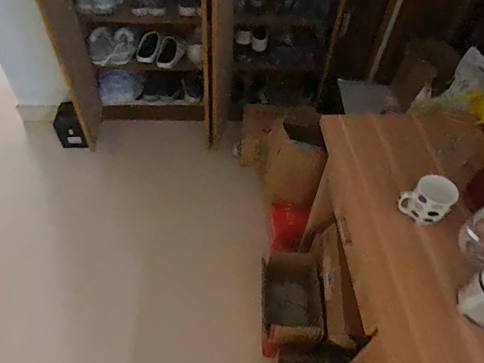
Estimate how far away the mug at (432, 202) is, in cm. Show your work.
Edge pixels: (408, 216), (449, 179)
Actual size ≈ 11.9 cm
Size in pixels = √((449 - 408)² + (216 - 179)²) = 55 px
Focal length ≈ 380 px
Distance from the camera = focal length × actual size / size in pixels = 380 × 11.9 / 55 = 82.2 cm
